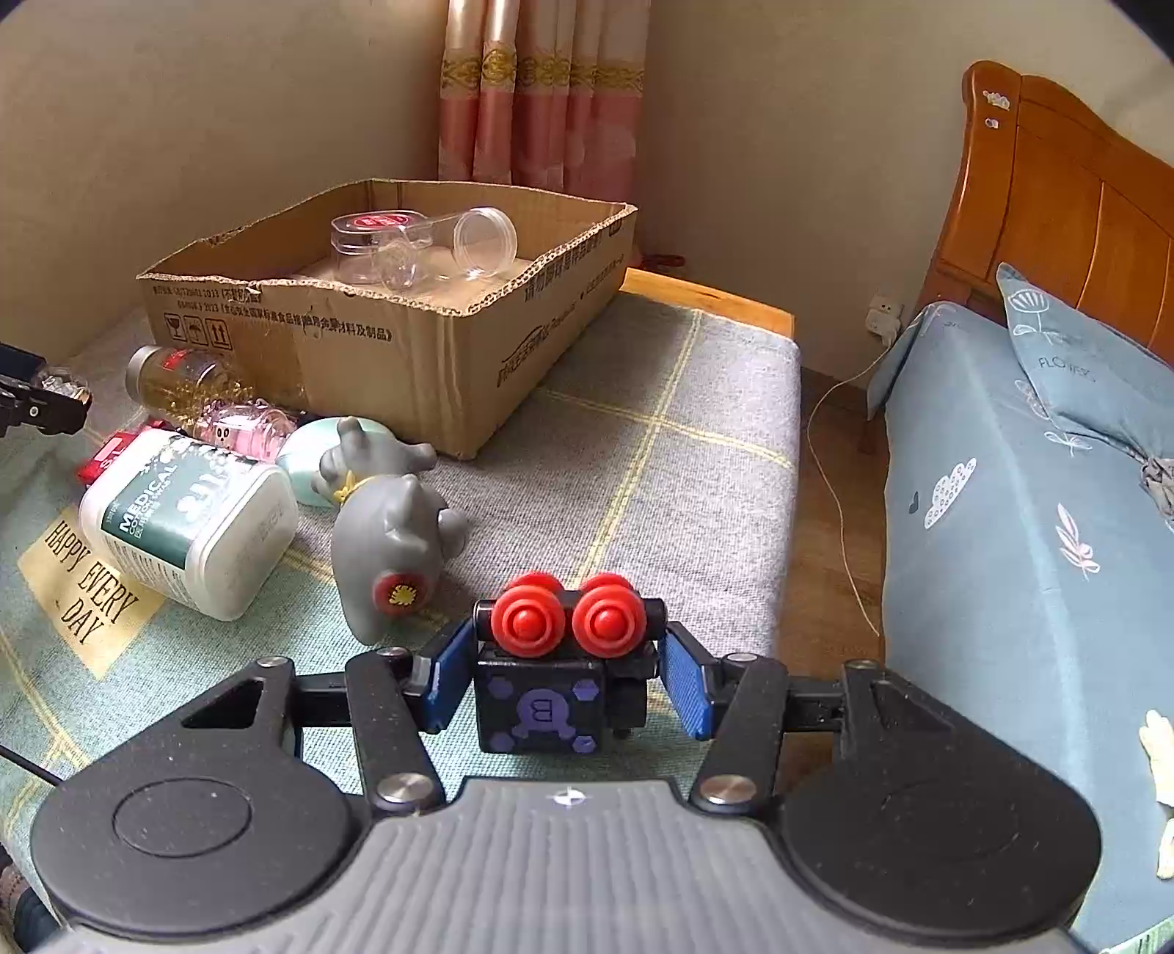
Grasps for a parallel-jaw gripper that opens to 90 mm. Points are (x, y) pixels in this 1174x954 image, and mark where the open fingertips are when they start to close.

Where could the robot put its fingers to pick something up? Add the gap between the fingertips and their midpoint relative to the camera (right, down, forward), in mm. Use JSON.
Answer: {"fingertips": [[306, 552], [472, 507]], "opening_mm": 65, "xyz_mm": [-66, 10, 191]}

